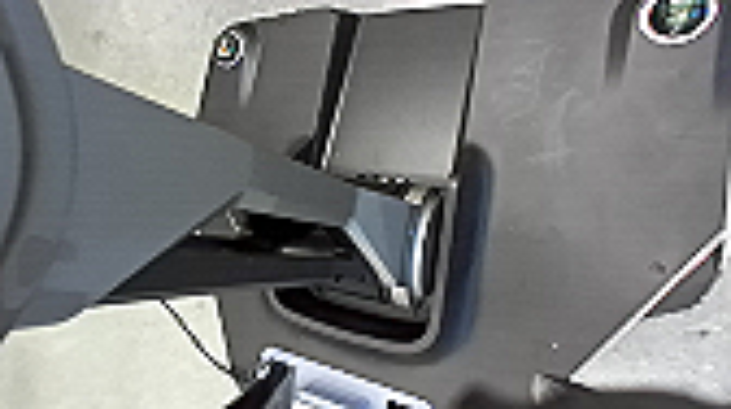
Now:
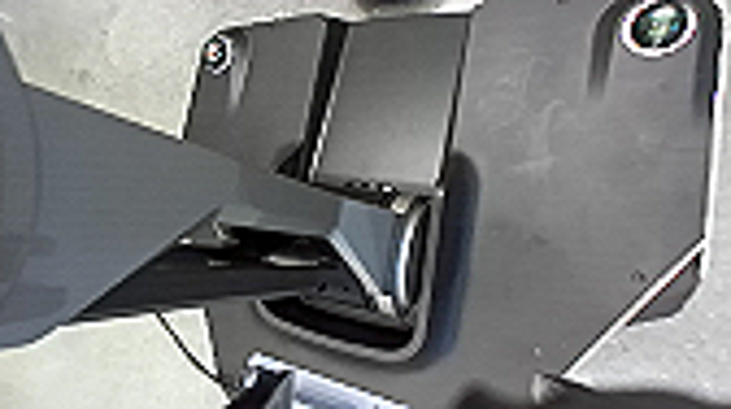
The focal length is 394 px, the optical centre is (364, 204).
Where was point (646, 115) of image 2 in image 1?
[665, 104]
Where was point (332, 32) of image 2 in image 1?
[343, 27]
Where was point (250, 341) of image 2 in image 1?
[262, 332]
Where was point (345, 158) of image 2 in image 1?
[358, 150]
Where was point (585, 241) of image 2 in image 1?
[601, 233]
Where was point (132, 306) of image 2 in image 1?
[156, 290]
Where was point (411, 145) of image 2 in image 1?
[423, 138]
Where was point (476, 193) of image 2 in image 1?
[490, 185]
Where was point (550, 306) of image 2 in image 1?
[565, 299]
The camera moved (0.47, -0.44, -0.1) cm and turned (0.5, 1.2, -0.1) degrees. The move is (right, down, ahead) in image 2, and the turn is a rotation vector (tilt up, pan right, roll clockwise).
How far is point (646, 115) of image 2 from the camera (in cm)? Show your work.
Match in image 1: (665, 104)
Lens distortion: small
Without the rotation = (665, 104) rotated by (-0.5, -1.2, 0.1) degrees = (652, 110)
Disparity in x = 652 - 646 = 6 px, too small to triangulate
Estimated depth ≈ 35.8 cm
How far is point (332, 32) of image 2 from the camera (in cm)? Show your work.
Match in image 1: (343, 27)
Lens distortion: small
Without the rotation = (343, 27) rotated by (-0.5, -1.2, 0.1) degrees = (335, 31)
Disparity in x = 335 - 332 = 3 px, too small to triangulate
Estimated depth ≈ 54.0 cm
